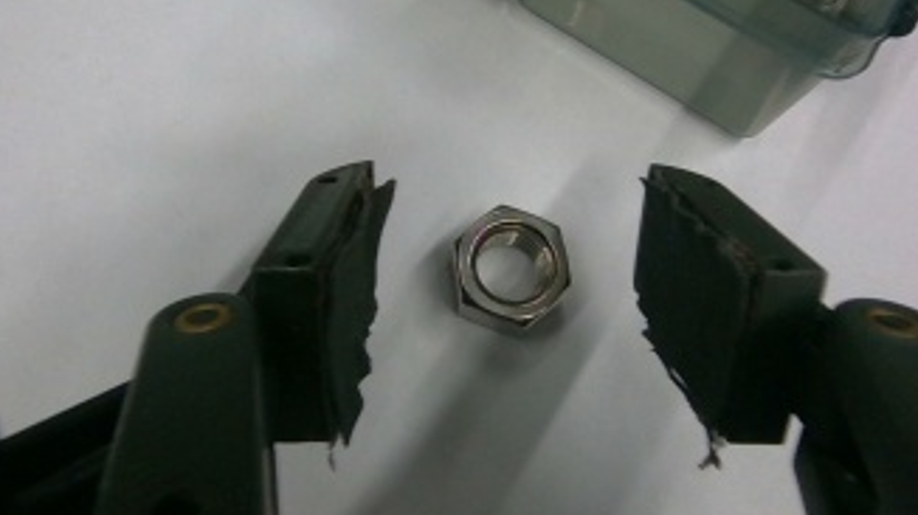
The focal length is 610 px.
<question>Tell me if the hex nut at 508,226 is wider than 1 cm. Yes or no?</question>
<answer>Yes</answer>
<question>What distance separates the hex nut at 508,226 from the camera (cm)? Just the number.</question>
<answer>11</answer>
